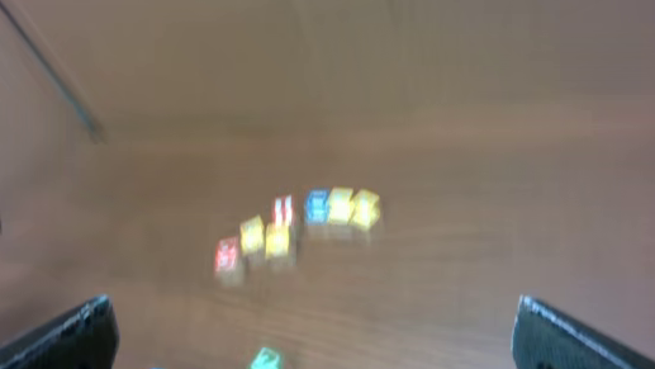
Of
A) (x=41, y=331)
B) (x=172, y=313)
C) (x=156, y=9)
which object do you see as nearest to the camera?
(x=41, y=331)

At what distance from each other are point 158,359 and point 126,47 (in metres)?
0.586

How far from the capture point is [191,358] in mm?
456

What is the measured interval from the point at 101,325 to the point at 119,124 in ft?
3.251

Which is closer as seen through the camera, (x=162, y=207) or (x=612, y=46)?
(x=612, y=46)

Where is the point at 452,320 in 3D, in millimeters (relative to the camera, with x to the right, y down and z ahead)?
(120, 130, 405)

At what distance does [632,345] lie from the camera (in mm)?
347

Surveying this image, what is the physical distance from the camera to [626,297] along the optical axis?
37.5 cm

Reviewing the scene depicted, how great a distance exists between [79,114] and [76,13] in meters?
0.311

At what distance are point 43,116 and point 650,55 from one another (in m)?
1.181

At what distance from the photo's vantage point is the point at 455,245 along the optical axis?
0.465 m

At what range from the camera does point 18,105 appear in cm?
91.9

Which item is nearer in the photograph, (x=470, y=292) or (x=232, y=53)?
(x=470, y=292)

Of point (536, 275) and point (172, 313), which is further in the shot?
point (172, 313)

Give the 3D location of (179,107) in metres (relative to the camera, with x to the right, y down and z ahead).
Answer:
(-0.311, -0.162, 0.843)

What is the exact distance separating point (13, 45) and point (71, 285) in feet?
2.033

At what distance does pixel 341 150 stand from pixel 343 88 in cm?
11.0

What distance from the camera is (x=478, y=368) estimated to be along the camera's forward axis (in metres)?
0.367

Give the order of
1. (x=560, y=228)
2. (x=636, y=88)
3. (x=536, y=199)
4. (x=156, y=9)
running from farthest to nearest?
1. (x=156, y=9)
2. (x=636, y=88)
3. (x=536, y=199)
4. (x=560, y=228)

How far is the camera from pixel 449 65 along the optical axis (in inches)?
23.50

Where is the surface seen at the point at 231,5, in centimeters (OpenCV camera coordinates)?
(-15.2, -28.2, 63.1)

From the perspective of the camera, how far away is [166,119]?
88.7 centimetres

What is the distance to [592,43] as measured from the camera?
1.706 feet
